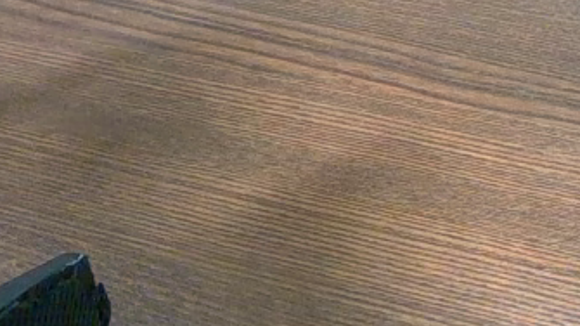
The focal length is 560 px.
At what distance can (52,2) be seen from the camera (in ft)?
1.02

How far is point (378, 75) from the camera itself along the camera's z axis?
268 millimetres

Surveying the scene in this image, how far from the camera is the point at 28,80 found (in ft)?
0.93

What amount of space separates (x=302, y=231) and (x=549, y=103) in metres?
0.13

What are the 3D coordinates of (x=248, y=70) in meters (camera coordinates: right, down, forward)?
(-0.019, -0.045, 0.276)

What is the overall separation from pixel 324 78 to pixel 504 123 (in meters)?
0.09

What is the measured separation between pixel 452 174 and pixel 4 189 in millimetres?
189

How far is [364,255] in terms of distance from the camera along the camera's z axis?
22.2 cm

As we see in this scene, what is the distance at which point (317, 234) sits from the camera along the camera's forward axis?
22.8 cm

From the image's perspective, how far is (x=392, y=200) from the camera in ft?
0.76

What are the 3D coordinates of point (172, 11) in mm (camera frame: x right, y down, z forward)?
(-61, -81, 303)

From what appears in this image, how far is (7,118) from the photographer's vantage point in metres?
0.27

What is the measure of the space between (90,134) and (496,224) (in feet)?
0.59

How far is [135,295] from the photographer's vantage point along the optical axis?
0.733 feet

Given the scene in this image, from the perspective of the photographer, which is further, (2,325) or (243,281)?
(243,281)

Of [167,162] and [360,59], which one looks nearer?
[167,162]

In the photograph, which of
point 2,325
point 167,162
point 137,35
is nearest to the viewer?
point 2,325

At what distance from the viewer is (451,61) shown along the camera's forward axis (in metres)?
0.27

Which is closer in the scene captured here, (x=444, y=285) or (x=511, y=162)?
(x=444, y=285)

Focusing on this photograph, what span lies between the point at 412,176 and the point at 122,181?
0.12 m

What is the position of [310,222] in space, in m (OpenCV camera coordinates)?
(0.009, 0.024, 0.232)

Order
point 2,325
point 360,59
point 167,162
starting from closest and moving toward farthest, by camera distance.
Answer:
point 2,325
point 167,162
point 360,59

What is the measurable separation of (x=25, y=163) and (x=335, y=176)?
5.29 inches
